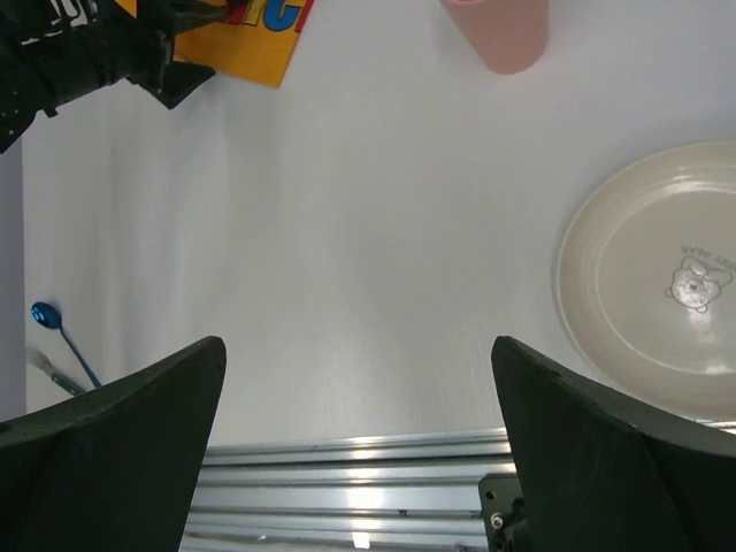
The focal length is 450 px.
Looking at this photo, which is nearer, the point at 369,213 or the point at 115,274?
the point at 369,213

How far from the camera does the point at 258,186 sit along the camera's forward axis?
54.3 centimetres

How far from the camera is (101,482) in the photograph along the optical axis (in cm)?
7.9

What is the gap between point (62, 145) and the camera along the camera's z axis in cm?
75.7

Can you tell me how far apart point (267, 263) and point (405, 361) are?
202mm

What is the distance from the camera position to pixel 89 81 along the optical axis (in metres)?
0.449

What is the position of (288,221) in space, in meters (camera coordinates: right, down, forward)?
(-0.092, -0.067, 0.518)

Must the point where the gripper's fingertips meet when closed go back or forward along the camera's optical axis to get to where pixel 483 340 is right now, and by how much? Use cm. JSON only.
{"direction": "forward", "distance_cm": 25.9}

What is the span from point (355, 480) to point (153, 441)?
396 millimetres

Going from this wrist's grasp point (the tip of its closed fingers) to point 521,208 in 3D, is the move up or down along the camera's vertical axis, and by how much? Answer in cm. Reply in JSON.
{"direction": "up", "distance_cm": 8.4}

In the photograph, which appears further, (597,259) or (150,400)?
(597,259)

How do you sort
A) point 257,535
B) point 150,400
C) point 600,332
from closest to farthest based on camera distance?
point 150,400 < point 600,332 < point 257,535

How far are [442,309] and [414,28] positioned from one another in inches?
11.61

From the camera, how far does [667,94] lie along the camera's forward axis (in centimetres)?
35.9

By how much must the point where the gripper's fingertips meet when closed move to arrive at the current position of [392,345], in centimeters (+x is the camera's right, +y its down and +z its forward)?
(2.8, 4.5, 30.0)

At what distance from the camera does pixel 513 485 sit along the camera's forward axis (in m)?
0.380

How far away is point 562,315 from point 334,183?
0.271 metres

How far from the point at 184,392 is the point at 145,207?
0.605m

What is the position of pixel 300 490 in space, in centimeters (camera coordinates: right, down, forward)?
(-7.2, 22.7, 48.3)

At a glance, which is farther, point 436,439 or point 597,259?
point 436,439

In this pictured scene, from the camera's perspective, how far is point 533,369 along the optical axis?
114 millimetres

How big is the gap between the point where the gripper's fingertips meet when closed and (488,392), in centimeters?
28.9

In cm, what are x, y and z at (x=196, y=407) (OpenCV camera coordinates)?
(-4.7, 3.5, 12.3)

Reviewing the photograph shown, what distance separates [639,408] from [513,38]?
35.7 cm

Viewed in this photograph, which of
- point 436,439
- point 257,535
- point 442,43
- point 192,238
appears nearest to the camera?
point 436,439

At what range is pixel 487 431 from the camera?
0.401 metres

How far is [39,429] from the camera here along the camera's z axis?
0.073 m
